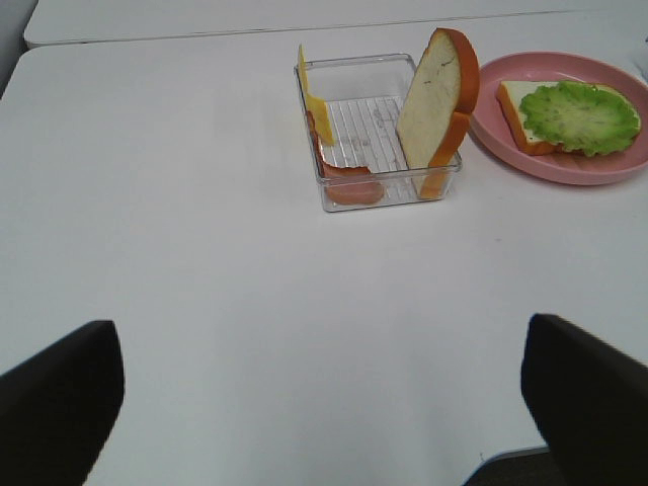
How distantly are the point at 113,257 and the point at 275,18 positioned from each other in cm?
43.5

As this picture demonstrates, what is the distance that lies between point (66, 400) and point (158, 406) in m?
0.29

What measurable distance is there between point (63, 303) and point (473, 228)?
363 mm

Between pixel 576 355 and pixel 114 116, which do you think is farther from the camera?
pixel 114 116

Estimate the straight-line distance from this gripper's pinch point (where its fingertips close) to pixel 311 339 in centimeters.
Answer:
28.0

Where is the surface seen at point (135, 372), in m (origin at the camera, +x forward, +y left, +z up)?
(0.376, 0.140, -0.113)

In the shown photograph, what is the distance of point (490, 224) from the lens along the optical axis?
473 millimetres

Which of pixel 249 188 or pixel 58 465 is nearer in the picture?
pixel 58 465

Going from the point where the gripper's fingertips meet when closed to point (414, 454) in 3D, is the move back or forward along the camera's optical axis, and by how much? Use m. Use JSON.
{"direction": "forward", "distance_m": 0.219}

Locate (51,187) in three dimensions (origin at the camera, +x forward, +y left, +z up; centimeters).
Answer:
(49.7, 26.7, 3.3)

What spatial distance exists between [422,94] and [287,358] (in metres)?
0.28

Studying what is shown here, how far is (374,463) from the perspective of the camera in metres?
0.34

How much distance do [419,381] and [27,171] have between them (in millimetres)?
430

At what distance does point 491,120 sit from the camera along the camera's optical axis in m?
0.56

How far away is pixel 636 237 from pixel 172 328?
16.48 inches

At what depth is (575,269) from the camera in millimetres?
439

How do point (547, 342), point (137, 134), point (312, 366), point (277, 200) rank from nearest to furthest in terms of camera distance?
point (547, 342) < point (312, 366) < point (277, 200) < point (137, 134)

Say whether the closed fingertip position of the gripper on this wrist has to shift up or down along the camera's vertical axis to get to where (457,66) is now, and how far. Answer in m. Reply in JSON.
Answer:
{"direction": "up", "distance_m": 0.159}

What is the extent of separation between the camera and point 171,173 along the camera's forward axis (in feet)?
1.68

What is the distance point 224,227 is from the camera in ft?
1.53

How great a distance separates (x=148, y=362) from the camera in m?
0.38

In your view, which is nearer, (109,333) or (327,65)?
(109,333)

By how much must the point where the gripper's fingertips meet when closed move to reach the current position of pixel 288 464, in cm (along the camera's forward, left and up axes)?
(21.5, 2.3, -13.0)

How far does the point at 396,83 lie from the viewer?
0.59 meters

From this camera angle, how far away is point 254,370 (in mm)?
377

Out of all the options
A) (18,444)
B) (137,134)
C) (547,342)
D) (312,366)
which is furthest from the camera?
(137,134)

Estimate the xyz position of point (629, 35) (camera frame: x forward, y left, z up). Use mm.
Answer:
(693, -422, 254)
